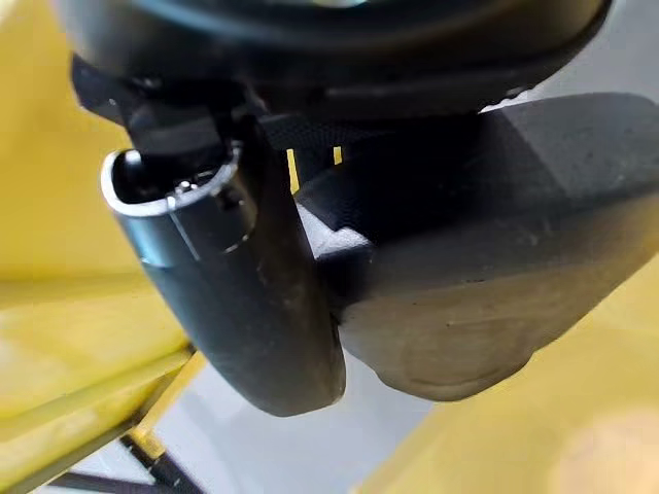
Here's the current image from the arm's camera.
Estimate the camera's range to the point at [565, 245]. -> 3.0 in or so.
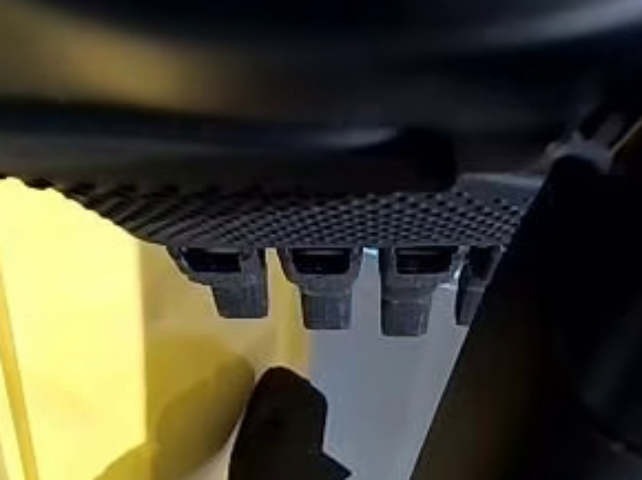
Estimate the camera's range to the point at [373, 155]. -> 2.6 in or so.
